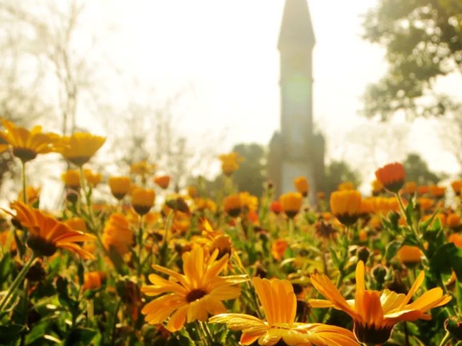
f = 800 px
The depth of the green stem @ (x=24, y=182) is 57 cm.
